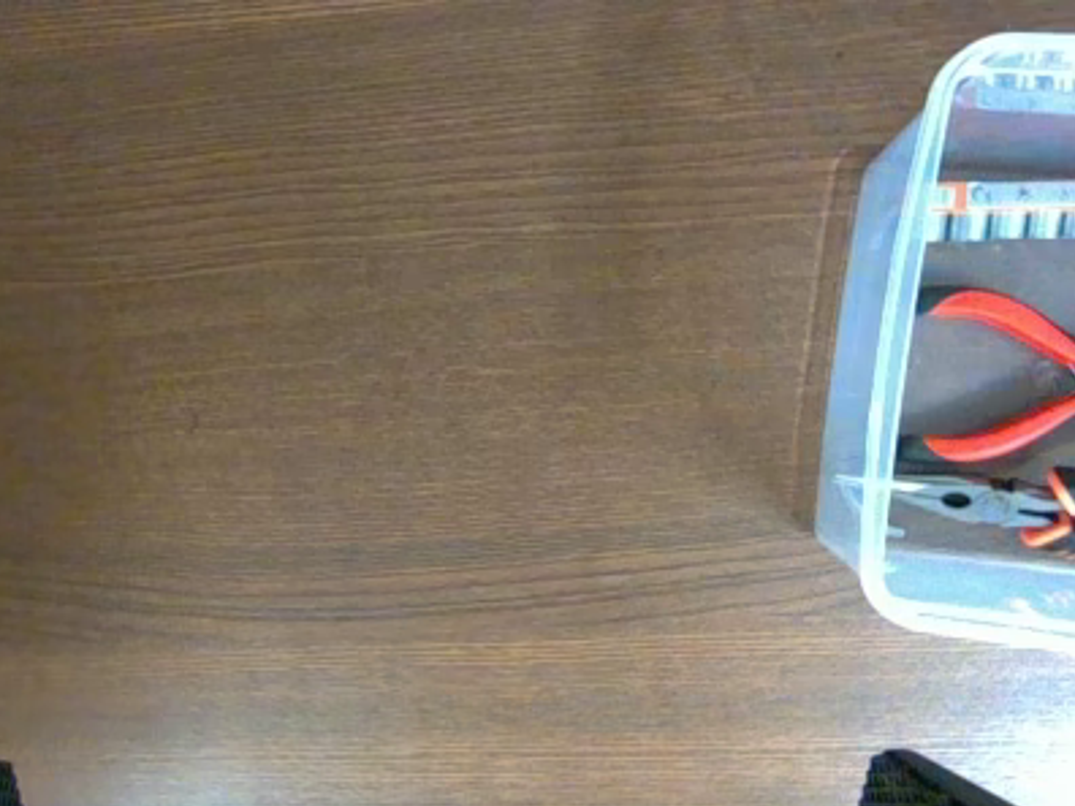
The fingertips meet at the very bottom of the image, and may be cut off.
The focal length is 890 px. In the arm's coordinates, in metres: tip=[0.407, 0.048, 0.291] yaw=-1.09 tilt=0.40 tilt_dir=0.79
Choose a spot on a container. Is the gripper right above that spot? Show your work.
Container: pixel (1057, 107)
Going straight down, the gripper lands at: (532, 519)
Offset right in the picture ≈ 0.177 m
Offset up in the picture ≈ 0.152 m
Picture right, in the arm's axes = (cos(yaw), sin(yaw)) = (cos(-1.09), sin(-1.09)) = (0.462, -0.887)
Picture up, in the arm's axes = (-sin(yaw), cos(yaw)) = (0.887, 0.462)
Move = offset right · picture right + offset up · picture up = 0.177 · (0.462, -0.887) + 0.152 · (0.887, 0.462) = (0.217, -0.087) m
Target = tip + move = (0.407, 0.048) + (0.217, -0.087) = (0.624, -0.039) m
Distance to move = √(0.217² + (-0.087)²) = 0.234 m
Lined up (within 0.02 m)? 0.234 ≥ 0.02, so no
